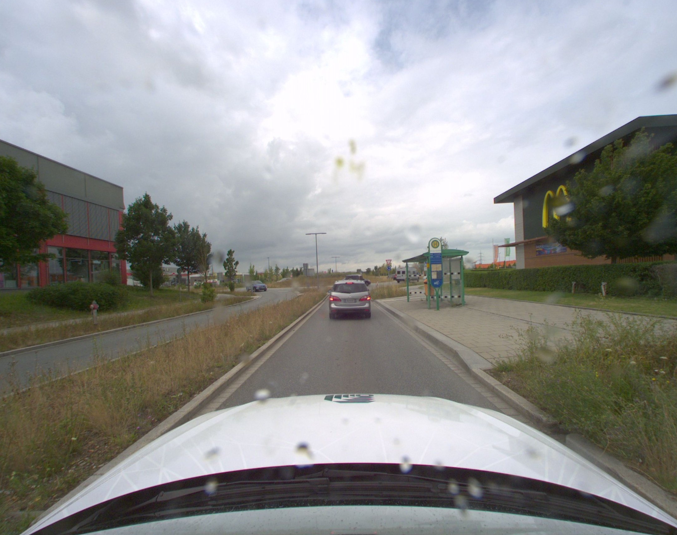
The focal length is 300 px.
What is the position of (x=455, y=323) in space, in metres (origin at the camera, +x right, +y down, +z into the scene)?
(3.43, 1.62, 8.68)

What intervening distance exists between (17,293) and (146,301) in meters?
7.31

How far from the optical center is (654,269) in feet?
36.1

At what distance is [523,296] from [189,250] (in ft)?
104

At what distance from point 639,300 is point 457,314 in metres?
6.39

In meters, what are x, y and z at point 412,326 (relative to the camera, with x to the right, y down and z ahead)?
(2.33, 1.83, 9.30)

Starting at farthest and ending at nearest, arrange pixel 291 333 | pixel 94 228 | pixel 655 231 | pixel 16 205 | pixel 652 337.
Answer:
1. pixel 94 228
2. pixel 16 205
3. pixel 655 231
4. pixel 291 333
5. pixel 652 337

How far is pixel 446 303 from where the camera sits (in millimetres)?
13794

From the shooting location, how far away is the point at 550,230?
1461 centimetres

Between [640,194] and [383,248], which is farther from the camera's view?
[383,248]

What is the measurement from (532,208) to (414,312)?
77.0ft

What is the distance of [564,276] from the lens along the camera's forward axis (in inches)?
612

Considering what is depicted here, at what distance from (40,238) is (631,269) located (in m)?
27.0

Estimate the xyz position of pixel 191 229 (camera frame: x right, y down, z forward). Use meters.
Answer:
(-16.71, -4.17, 35.07)

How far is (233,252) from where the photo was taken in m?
42.3

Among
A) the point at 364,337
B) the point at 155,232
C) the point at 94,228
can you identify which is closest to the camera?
the point at 364,337

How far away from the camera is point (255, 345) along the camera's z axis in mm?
6543

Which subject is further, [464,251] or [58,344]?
[464,251]

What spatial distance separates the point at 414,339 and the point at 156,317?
1344cm

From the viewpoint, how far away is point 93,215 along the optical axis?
97.9ft

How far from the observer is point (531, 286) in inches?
720

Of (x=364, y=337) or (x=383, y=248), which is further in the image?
(x=383, y=248)

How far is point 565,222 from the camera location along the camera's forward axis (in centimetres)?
1417
